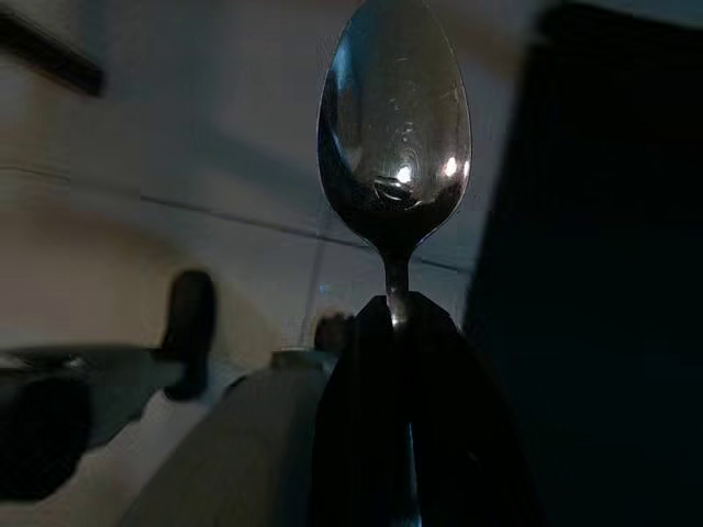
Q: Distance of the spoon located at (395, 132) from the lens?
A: About 11 centimeters from the camera.
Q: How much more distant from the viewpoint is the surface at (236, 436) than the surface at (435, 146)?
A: That's about 4 centimeters.
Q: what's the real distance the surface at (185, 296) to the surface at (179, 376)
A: They're about 11 centimeters apart.
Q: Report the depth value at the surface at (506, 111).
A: The surface at (506, 111) sits about 62 centimeters away.
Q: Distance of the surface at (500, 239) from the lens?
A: The camera is 61 centimeters from the surface at (500, 239).
